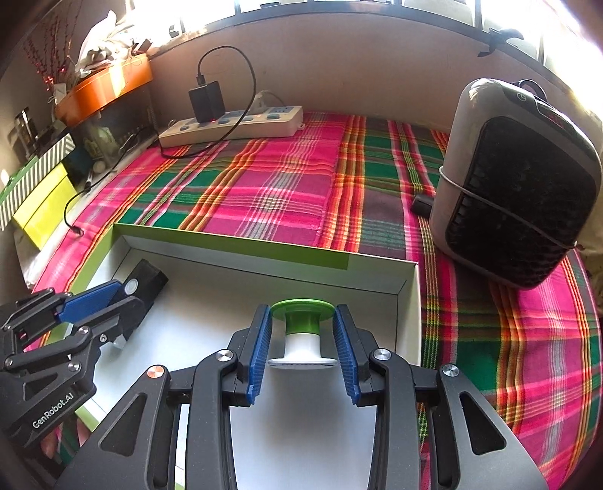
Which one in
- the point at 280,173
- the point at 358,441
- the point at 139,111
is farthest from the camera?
the point at 139,111

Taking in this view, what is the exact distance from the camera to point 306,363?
0.088 m

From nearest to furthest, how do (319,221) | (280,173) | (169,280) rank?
(169,280) → (319,221) → (280,173)

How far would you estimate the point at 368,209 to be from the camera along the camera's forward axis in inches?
7.38

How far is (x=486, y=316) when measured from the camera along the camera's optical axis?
0.381 ft

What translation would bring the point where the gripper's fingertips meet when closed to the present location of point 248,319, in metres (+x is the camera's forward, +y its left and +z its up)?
(0.005, 0.032, -0.004)

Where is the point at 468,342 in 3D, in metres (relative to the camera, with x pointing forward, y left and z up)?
(0.110, -0.106, -0.057)

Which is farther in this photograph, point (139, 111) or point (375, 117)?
point (139, 111)

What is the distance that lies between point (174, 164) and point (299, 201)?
0.216m

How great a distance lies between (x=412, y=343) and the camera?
0.091 metres

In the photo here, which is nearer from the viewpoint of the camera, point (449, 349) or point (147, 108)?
point (449, 349)

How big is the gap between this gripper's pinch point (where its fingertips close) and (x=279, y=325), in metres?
0.015

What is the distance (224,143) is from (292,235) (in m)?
0.217

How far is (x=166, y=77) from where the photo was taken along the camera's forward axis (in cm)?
33.4

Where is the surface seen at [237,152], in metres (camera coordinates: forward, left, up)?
(0.272, 0.080, 0.129)

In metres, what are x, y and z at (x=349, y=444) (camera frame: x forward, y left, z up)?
(0.085, -0.025, -0.097)

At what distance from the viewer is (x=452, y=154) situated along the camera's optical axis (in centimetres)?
10.7

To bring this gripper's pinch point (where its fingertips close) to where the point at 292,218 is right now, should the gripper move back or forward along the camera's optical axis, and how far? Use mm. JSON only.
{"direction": "forward", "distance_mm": 56}

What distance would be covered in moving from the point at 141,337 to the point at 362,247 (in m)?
0.173

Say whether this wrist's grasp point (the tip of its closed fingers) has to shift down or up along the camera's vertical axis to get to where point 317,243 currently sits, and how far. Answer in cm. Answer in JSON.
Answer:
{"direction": "up", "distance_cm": 4.3}

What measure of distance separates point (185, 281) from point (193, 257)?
0.019 meters

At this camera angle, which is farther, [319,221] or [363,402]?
[319,221]

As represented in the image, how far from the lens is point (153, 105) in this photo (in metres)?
0.386

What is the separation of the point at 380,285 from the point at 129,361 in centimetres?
17.7

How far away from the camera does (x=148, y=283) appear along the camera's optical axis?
0.131 meters

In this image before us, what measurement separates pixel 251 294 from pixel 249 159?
0.179 metres

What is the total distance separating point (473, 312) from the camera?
12.1cm
